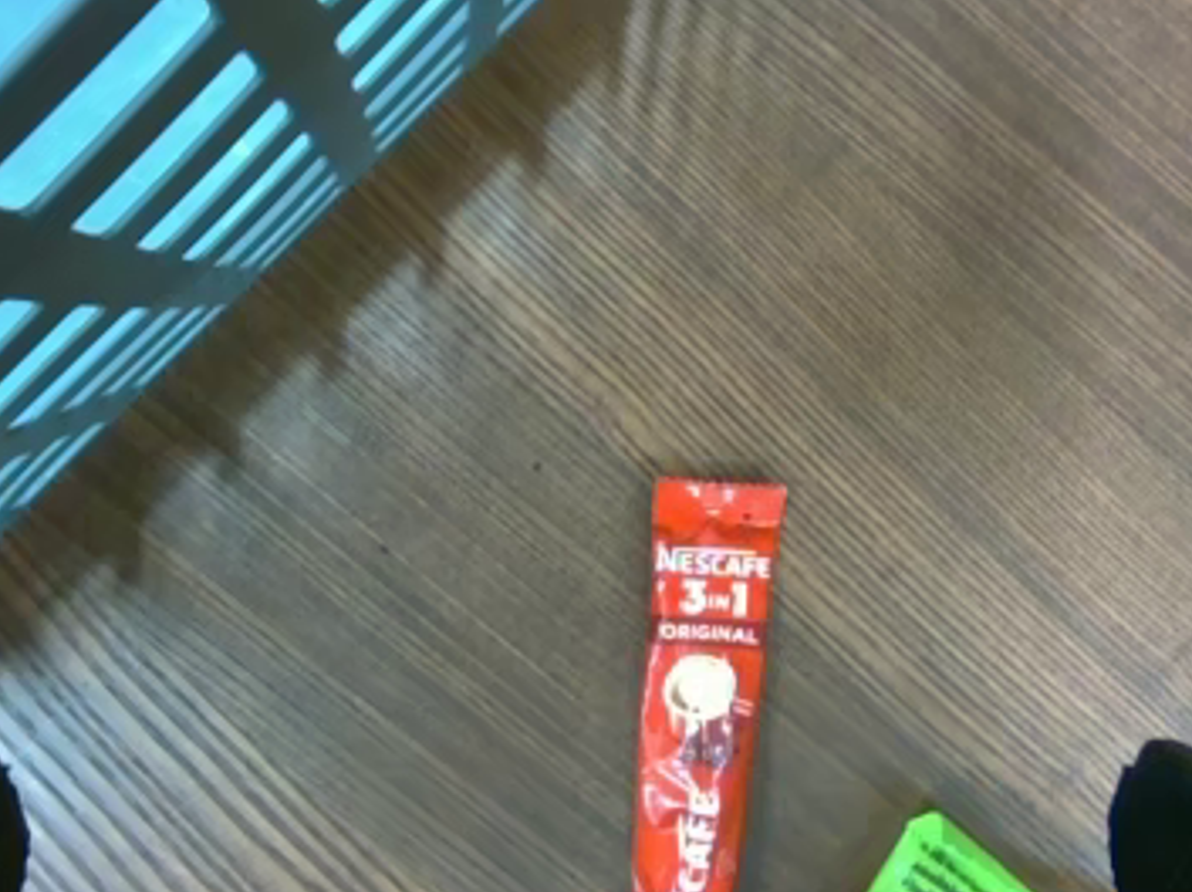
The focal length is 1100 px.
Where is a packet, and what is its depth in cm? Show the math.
Pixel: (717, 518)
Edges: (639, 748), (747, 760)
Size in the image = √((747 - 639)² + (760 - 748)²) = 109 px
Physical size ≈ 2.8 cm
Depth = focal length × physical size / size in the image = 1100 × 2.8 / 109 = 28.3 cm
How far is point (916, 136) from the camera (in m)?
0.29
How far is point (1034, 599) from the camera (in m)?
0.30
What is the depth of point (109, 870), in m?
0.29
